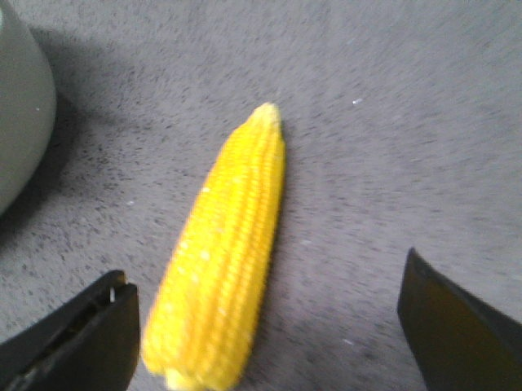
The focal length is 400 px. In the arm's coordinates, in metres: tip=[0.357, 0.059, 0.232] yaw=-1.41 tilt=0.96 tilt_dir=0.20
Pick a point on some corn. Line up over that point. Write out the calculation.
Corn: pixel (198, 338)
Going straight down, the gripper lands at: (282, 373)
Error right in the picture ≈ -0.036 m
Error up in the picture ≈ 0.008 m
Picture right, in the arm's axes = (cos(yaw), sin(yaw)) = (cos(-1.41), sin(-1.41)) = (0.160, -0.987)
Picture up, in the arm's axes = (-sin(yaw), cos(yaw)) = (0.987, 0.160)
Move = error right * picture right + error up * picture up = -0.036 * (0.160, -0.987) + 0.008 * (0.987, 0.160) = (0.002, 0.037) m
New position = tip + move = (0.357, 0.059) + (0.002, 0.037) = (0.359, 0.096) m
Length of the move = sqrt(0.002^2 + 0.037^2) = 0.037 m
Lined up before the move (within 0.02 m)? 0.037 >= 0.02, so no
